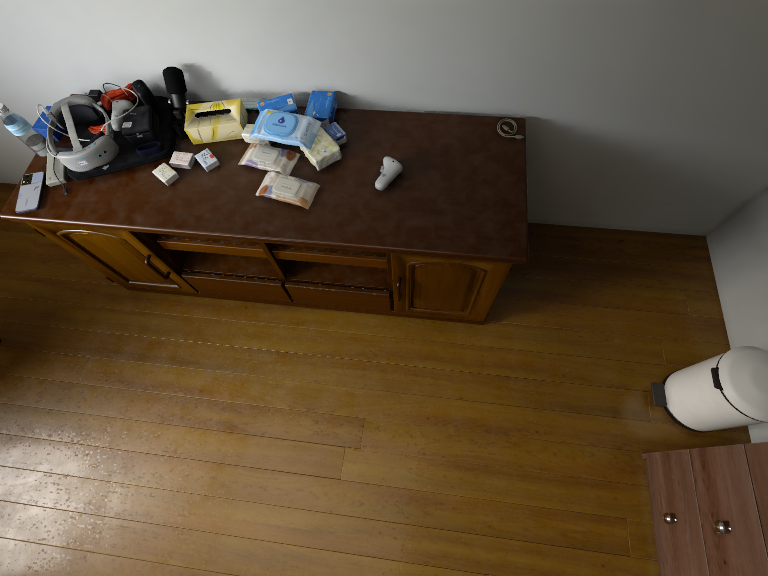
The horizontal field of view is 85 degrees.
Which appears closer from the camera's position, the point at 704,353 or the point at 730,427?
the point at 730,427

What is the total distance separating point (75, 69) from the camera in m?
1.548

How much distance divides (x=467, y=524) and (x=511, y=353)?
69.5cm

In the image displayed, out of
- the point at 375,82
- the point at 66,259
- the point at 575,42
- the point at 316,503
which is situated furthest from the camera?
the point at 66,259

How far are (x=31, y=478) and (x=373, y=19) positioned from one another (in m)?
2.154

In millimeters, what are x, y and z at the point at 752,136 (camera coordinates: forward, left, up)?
(1454, -1285, 528)

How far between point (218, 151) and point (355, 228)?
595 mm

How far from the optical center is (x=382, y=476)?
1.636 meters

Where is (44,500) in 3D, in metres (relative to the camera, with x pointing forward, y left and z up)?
(1.658, 1.349, -0.845)

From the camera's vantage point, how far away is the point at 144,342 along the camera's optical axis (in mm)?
1913

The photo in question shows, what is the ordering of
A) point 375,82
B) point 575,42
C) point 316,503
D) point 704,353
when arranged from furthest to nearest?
point 704,353, point 316,503, point 375,82, point 575,42

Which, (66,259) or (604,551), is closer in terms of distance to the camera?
(604,551)

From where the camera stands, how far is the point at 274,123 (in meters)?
1.389

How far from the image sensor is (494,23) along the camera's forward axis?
1208 millimetres

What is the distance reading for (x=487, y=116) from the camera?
1.478 m

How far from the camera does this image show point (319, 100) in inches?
57.67

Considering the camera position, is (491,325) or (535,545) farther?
(491,325)

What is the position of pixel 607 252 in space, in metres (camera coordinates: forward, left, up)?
(1.991, -1.067, 0.170)

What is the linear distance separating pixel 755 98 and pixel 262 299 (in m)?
1.925

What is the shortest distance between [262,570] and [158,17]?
1920 mm

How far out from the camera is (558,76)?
4.384 feet

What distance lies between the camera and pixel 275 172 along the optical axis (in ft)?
4.579

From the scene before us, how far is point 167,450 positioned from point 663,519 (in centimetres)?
184.3
